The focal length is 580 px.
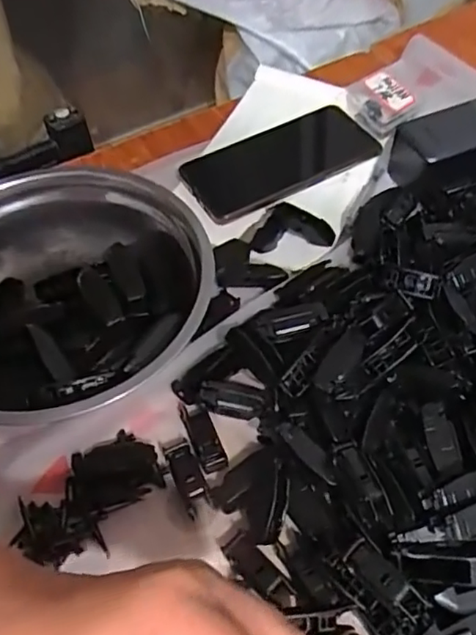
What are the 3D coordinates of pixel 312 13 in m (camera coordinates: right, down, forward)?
(0.133, -0.532, 1.042)

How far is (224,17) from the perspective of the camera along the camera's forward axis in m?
1.083

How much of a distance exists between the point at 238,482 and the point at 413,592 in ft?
0.385

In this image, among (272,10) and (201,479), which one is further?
(272,10)

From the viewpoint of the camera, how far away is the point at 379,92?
0.519m

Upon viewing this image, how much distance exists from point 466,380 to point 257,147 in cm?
29.4

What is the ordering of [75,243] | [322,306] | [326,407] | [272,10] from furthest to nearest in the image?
[272,10], [75,243], [322,306], [326,407]

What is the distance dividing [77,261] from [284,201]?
16.9 centimetres

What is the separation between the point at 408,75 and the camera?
571 mm

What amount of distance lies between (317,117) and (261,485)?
0.351m

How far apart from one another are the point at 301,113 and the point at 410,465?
1.154 ft

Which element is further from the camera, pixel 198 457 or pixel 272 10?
pixel 272 10

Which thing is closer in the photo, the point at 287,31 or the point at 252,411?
the point at 252,411

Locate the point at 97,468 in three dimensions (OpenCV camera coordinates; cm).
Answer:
(-8.4, 9.1, 35.5)

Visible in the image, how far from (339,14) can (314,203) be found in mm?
720

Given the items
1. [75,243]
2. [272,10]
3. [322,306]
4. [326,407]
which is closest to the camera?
[326,407]

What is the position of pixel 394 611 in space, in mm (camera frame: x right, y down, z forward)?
(76, 144, 273)

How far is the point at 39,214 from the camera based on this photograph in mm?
451

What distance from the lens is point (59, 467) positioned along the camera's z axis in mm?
365

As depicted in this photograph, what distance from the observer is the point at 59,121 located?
1152mm

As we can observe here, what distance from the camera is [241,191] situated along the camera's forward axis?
0.551 meters

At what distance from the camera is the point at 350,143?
0.532 metres

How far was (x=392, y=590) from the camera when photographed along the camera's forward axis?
0.274 m
